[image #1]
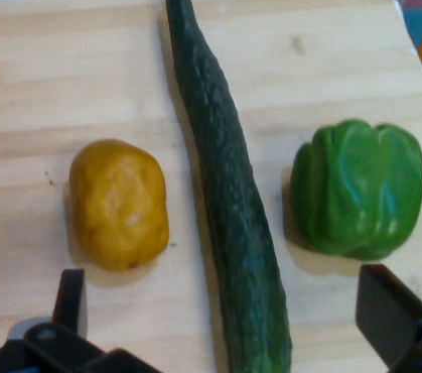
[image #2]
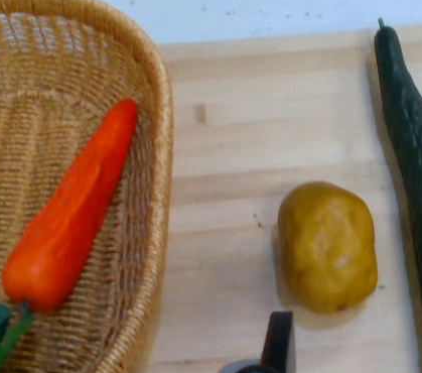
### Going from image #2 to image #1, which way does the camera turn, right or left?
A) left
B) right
B

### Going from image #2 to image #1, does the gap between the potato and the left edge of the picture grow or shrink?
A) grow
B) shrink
B

